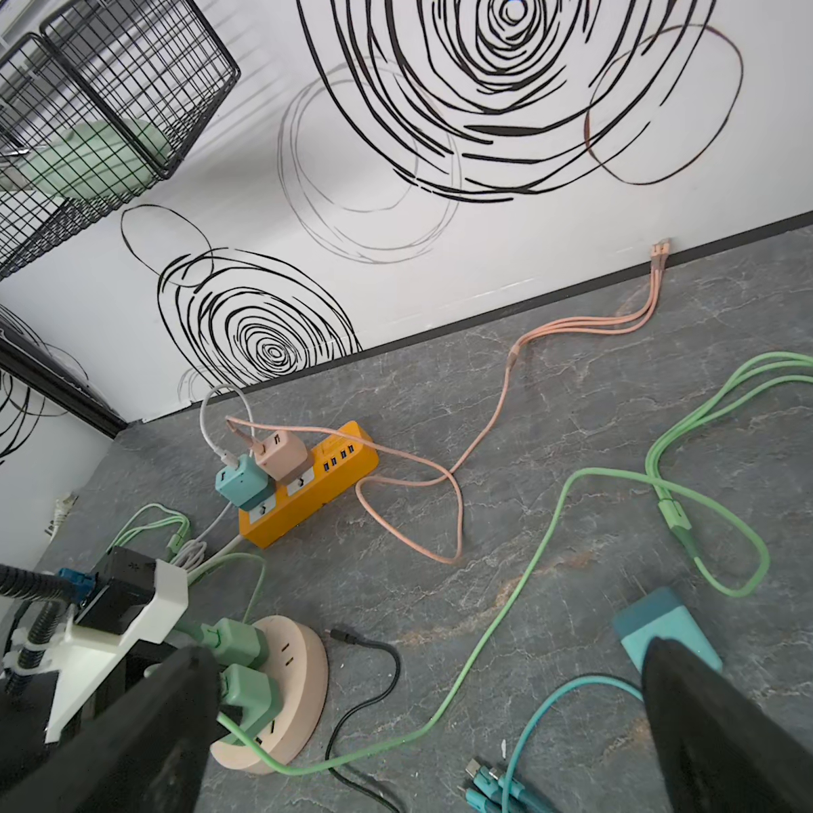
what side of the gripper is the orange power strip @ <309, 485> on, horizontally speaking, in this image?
left
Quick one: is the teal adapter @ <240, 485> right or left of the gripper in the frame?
left
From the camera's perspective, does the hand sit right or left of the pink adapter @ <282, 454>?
right
